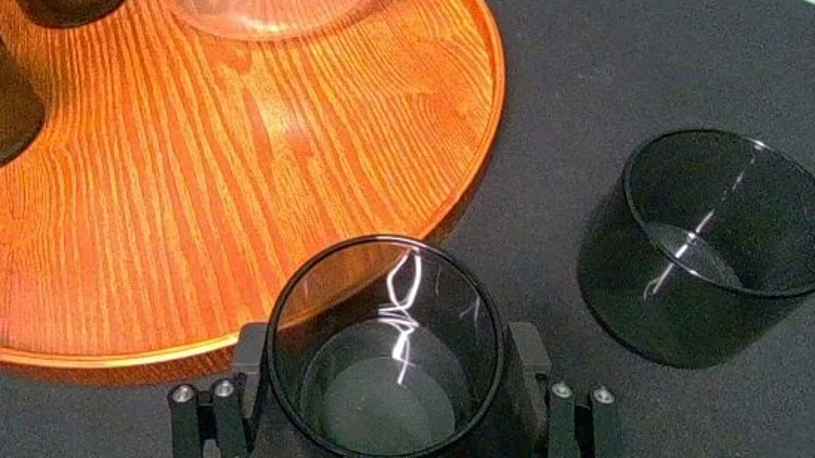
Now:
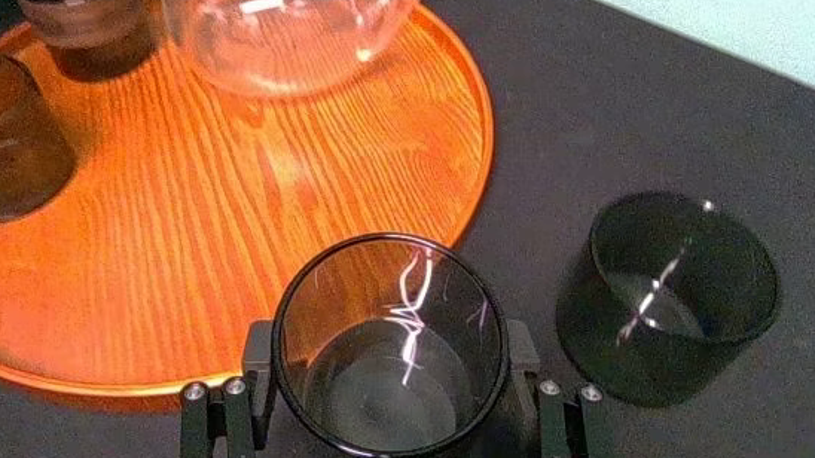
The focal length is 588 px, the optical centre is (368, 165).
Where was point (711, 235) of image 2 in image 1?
[761, 179]
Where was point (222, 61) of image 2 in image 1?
[203, 1]
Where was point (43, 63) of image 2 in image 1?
[8, 8]
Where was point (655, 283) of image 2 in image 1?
[689, 234]
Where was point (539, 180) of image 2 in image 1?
[555, 124]
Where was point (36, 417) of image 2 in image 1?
[3, 392]
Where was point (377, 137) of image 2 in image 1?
[376, 80]
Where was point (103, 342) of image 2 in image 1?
[76, 309]
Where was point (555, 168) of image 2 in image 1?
[573, 111]
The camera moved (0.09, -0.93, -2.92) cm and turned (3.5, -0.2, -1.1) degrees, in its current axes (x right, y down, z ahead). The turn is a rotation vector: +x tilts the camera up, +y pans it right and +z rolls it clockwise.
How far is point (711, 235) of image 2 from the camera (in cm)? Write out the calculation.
In image 1: (761, 179)
Lens distortion: small
Corrected for the turn = (761, 179) rotated by (-3.5, 0.2, 1.1) degrees = (765, 223)
Parallax in x = 765 − 711 = 54 px
Pixels from centre = 765 − 368 = 397 px
Depth = (focal length × move right − pixels from centre × move ahead) / parallax = (588 × 0.09 − 397 × (-2.92)) / 54 = (52.92 − (-1159.24)) / 54 = 1212.16 / 54 = 22.4 cm
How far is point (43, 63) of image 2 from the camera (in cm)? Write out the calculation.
In image 1: (8, 8)
Lens distortion: small
Corrected for the turn = (8, 8) rotated by (-3.5, 0.2, 1.1) degrees = (19, 39)
Parallax in x = 19 − 43 = -24 px
Pixels from centre = 19 − 368 = -349 px
Depth = (focal length × move right − pixels from centre × move ahead) / parallax = (588 × 0.09 − (-349) × (-2.92)) / (-24) = (52.92 − 1019.08) / (-24) = -966.16 / (-24) = 40.3 cm
